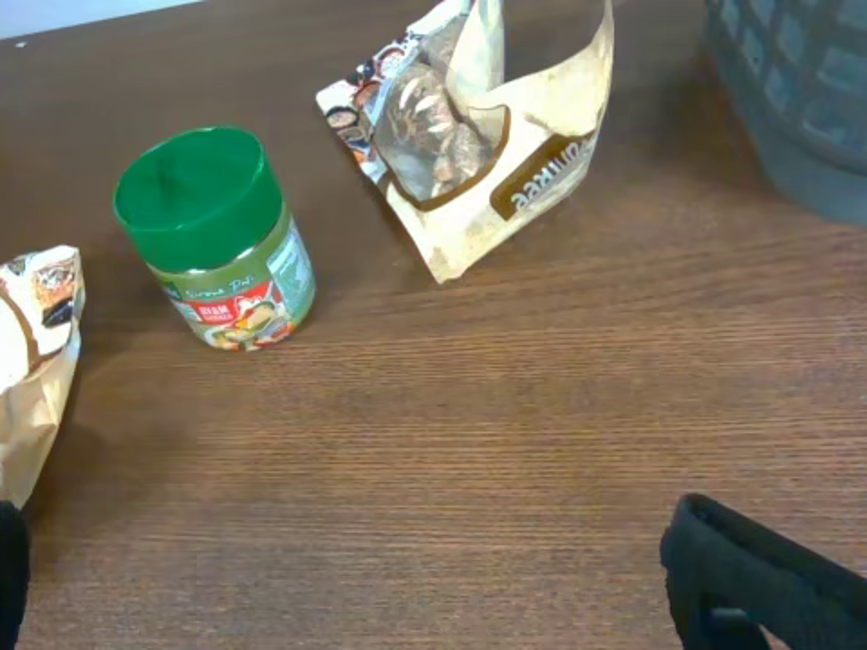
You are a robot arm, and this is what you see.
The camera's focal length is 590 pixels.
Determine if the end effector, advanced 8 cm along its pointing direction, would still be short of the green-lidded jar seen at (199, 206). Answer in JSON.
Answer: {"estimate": true}
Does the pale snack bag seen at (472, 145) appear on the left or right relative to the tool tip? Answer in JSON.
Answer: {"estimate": "right"}
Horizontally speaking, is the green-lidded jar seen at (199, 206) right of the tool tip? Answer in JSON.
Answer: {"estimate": false}
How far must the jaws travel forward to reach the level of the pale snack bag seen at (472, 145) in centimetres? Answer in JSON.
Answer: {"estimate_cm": 23.4}
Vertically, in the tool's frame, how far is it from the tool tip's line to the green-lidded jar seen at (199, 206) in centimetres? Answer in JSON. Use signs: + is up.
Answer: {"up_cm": 1.3}
